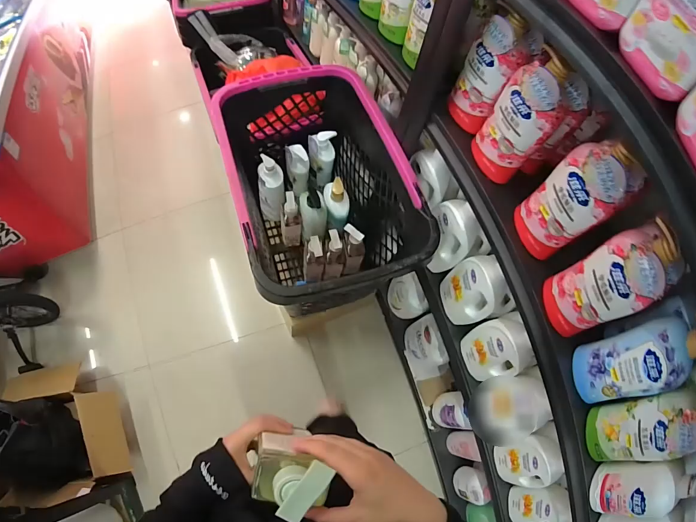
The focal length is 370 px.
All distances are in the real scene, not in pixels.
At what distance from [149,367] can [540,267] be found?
121.2cm

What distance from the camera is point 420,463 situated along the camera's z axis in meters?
1.139

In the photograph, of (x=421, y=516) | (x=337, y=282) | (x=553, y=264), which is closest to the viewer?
(x=421, y=516)

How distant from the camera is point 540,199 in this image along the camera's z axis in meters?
0.506

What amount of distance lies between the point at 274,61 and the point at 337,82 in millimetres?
305

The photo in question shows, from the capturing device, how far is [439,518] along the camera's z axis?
28.0 centimetres

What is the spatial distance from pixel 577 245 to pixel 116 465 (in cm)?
132.6

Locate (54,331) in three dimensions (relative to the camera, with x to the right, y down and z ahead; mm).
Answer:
(-1053, 257, 1016)

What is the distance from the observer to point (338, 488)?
0.930 ft

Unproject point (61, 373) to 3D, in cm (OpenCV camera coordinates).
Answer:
(-92.9, 37.5, 91.1)

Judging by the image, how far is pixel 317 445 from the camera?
0.301m

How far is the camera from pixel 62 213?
0.991m

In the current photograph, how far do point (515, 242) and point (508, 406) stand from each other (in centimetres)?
37.3

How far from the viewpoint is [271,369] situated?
124.7cm

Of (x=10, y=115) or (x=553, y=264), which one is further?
(x=10, y=115)

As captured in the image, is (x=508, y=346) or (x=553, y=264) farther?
(x=508, y=346)

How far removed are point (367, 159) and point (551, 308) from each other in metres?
0.594

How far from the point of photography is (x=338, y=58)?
94.6 cm

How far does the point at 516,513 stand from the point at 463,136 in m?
0.840

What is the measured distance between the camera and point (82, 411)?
0.848 m

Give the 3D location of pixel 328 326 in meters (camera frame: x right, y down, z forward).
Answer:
(-0.066, 0.237, 1.321)

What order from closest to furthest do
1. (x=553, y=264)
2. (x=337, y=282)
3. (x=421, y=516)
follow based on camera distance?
(x=421, y=516) < (x=553, y=264) < (x=337, y=282)
